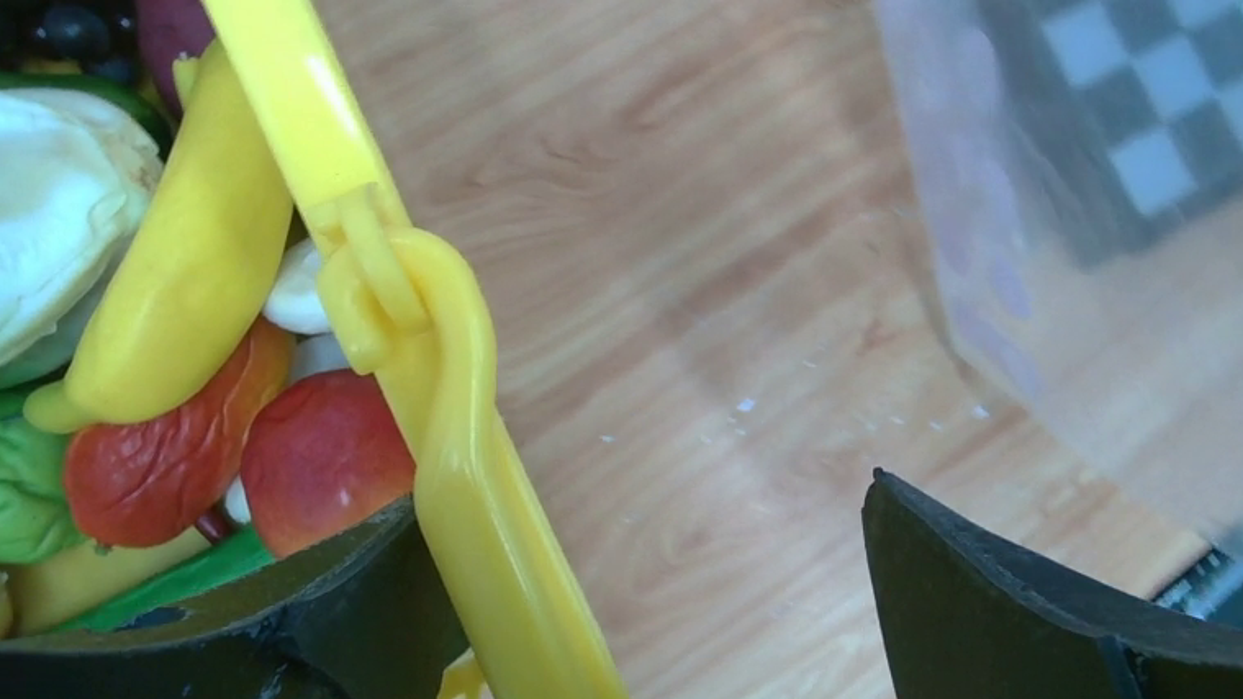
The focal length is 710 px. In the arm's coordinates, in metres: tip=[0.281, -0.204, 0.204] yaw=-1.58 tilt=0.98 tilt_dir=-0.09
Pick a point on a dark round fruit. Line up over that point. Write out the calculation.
Dark round fruit: at (82, 45)
Where the gripper would land: (625, 469)
Error right in the image ≈ -0.227 m
Error up in the image ≈ 0.170 m
Image right, in the arm's axes = (cos(yaw), sin(yaw)) = (cos(-1.58), sin(-1.58)) = (-0.009, -1.000)
Image up, in the arm's axes = (-sin(yaw), cos(yaw)) = (1.000, -0.009)
Move = error right × image right + error up × image up = -0.227 × (-0.009, -1.000) + 0.170 × (1.000, -0.009) = (0.172, 0.225) m
Target = tip + move = (0.281, -0.204) + (0.172, 0.225) = (0.453, 0.021) m
Distance to move = √(0.172² + 0.225²) = 0.283 m
Already lined up (within 0.02 m)? 0.283 ≥ 0.02, so no
